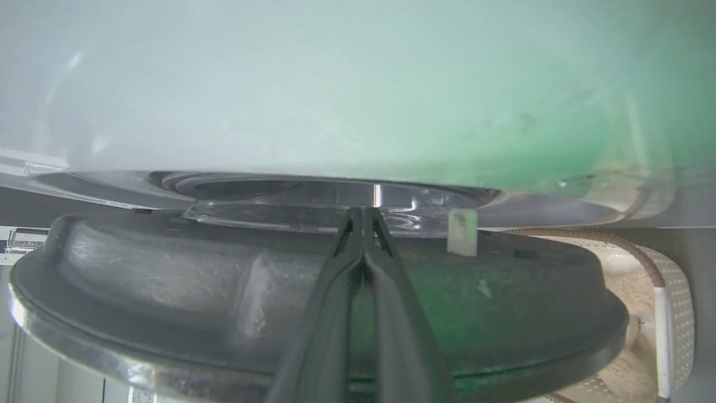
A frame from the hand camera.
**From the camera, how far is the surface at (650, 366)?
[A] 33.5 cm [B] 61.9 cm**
[A]

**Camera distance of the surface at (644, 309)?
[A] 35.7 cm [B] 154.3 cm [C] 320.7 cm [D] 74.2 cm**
[A]

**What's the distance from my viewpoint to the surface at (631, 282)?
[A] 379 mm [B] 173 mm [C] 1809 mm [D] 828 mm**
[A]

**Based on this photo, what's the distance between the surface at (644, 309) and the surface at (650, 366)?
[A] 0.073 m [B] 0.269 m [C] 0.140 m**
[A]

